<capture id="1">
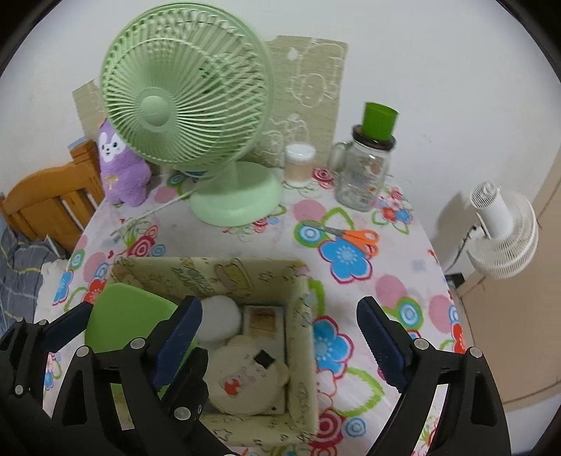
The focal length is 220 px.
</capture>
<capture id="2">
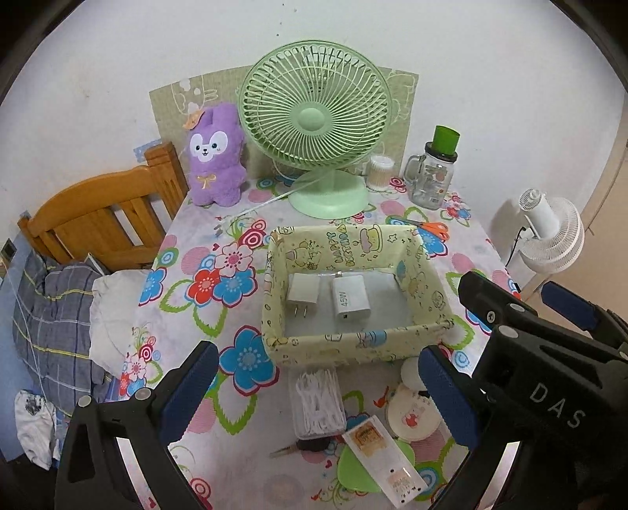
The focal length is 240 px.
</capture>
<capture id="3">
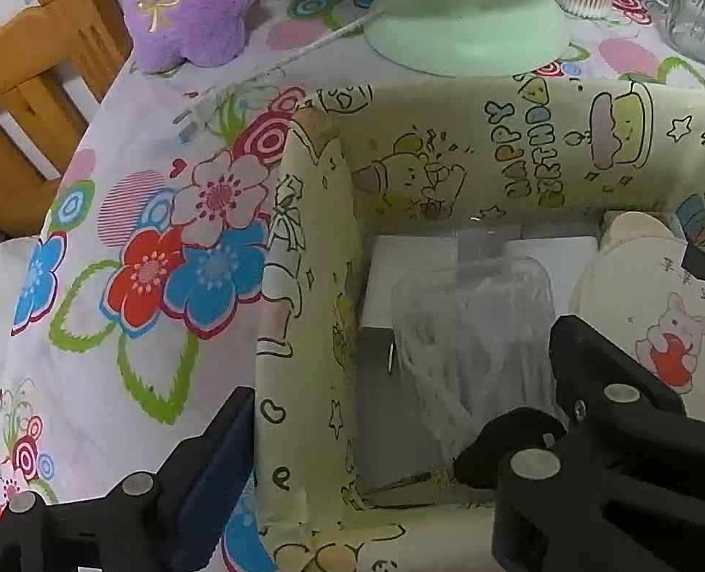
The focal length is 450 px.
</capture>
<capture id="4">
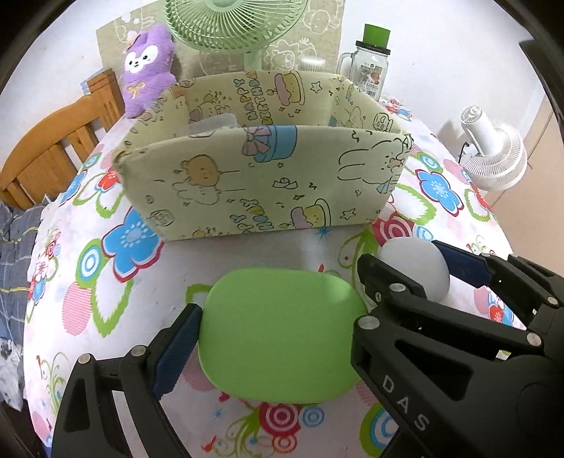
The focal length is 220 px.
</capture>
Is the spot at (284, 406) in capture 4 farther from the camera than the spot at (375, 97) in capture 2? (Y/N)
N
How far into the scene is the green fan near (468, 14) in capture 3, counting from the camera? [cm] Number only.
29.3
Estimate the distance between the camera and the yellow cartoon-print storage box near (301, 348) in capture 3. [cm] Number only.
12.6
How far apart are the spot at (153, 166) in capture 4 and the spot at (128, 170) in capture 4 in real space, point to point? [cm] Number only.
1.7
